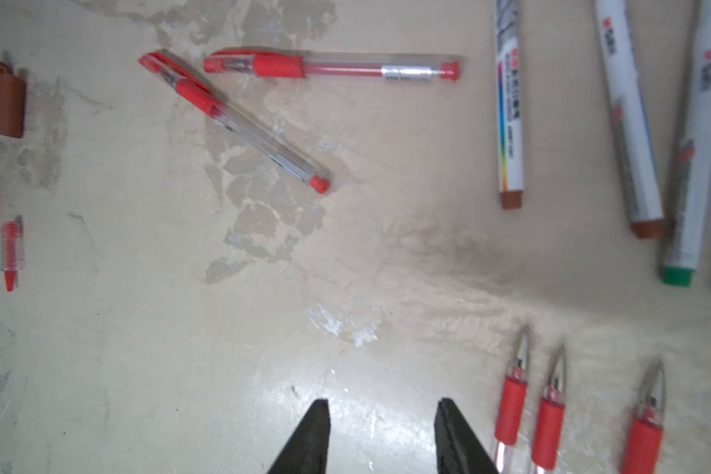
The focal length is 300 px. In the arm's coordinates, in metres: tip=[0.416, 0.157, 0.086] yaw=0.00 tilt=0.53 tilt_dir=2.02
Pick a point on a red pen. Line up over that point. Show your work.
Red pen: at (515, 389)
Spot straight below the gripper: (415, 353)
Gap right in the picture ≈ 0.050 m
Gap up in the picture ≈ -0.012 m
Picture right, in the arm's axes = (cos(yaw), sin(yaw)) = (cos(0.00), sin(0.00)) = (1.000, 0.000)
Picture up, in the arm's axes = (-sin(yaw), cos(yaw)) = (0.000, 1.000)
Move = gap right × picture right + gap up × picture up = 0.050 × (1.000, 0.000) + (-0.012) × (0.000, 1.000) = (0.050, -0.012) m
Target = tip + move = (0.416, 0.157) + (0.050, -0.012) = (0.466, 0.145) m
Distance to move = √(0.050² + (-0.012)²) = 0.051 m
Lined up to begin with (within 0.02 m)? 0.051 ≥ 0.02, so no
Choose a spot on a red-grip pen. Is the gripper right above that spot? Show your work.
Red-grip pen: at (649, 413)
Spot straight below the gripper: (415, 353)
Gap right in the picture ≈ 0.105 m
Gap up in the picture ≈ -0.015 m
Picture right, in the arm's axes = (cos(yaw), sin(yaw)) = (cos(0.00), sin(0.00)) = (1.000, 0.000)
Picture up, in the arm's axes = (-sin(yaw), cos(yaw)) = (0.000, 1.000)
Move = gap right × picture right + gap up × picture up = 0.105 × (1.000, 0.000) + (-0.015) × (0.000, 1.000) = (0.105, -0.015) m
Target = tip + move = (0.416, 0.157) + (0.105, -0.015) = (0.521, 0.142) m
Distance to move = √(0.105² + (-0.015)²) = 0.106 m
Lined up (within 0.02 m)? 0.106 ≥ 0.02, so no
